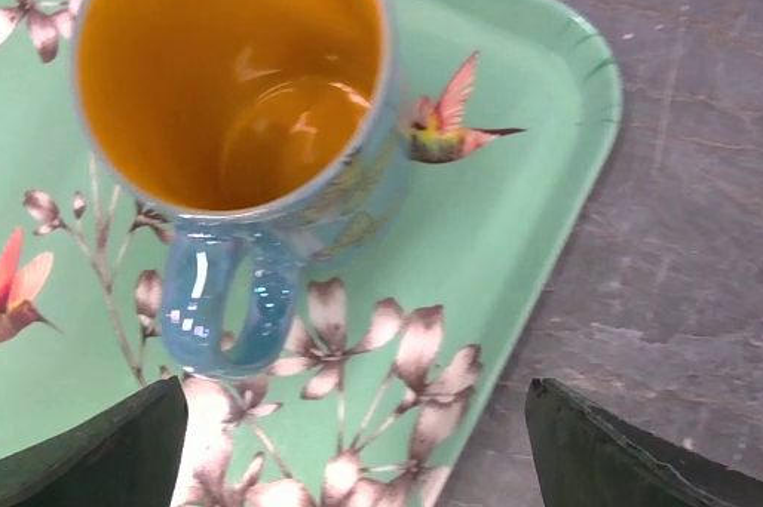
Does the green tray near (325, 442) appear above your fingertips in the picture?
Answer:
No.
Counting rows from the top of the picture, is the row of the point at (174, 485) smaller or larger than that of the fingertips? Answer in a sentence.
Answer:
The row number is larger for the point at (174, 485).
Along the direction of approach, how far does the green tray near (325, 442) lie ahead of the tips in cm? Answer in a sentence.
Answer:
In the pointing direction, the distance still to close between the jaws and the green tray is 4.8 cm.
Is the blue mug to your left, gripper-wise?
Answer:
yes
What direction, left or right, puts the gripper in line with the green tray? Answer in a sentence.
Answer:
To bring the tool in line with the green tray, nudge it left.
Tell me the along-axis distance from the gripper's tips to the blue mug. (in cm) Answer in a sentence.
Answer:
To be level with the blue mug, the gripper must still advance 13.3 cm.
